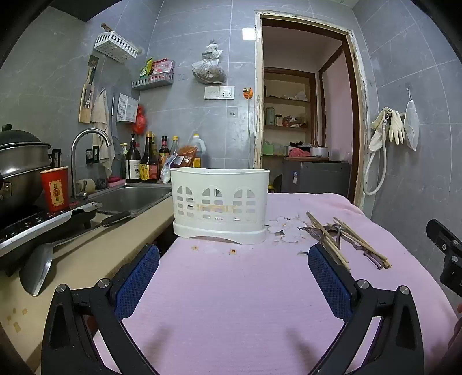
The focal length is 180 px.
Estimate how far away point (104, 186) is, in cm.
68.1
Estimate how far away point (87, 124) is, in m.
0.55
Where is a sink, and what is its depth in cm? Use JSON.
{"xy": [130, 198], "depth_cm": 75.9}
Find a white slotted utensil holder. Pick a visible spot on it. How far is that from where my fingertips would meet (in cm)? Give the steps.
Where the fingertips would meet: at (231, 240), depth ≈ 13.1 cm
White slotted utensil holder: at (219, 204), depth ≈ 29.9 cm
Forward = object depth - fingertip depth = 29.9 - 13.1 = 16.8 cm
Right of the fingertips ≈ -2.0 cm
Down from the fingertips ≈ -1.7 cm
Straight-line distance = √(forward² + right² + down²) = √(16.8² + (-2.0)² + (-1.7)²) = 17.0 cm
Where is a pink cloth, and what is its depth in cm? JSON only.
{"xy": [231, 288], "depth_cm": 19.4}
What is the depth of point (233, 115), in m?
0.91
